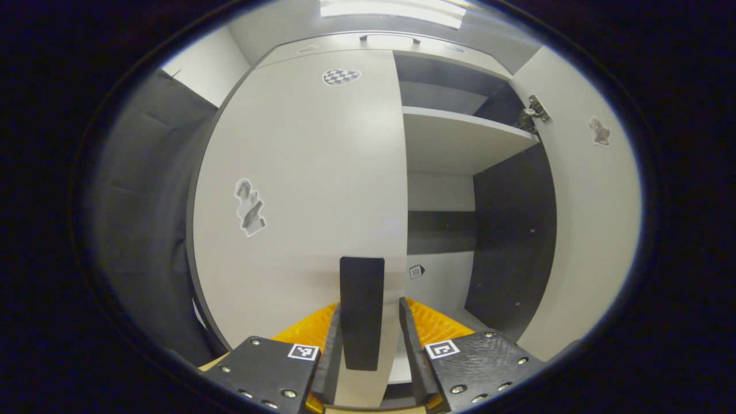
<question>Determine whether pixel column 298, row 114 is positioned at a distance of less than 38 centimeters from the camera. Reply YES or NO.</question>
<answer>YES</answer>
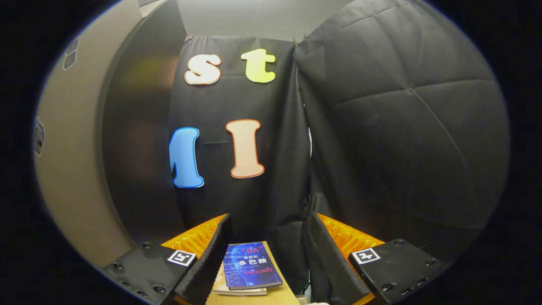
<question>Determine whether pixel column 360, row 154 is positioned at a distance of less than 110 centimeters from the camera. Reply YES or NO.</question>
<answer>YES</answer>
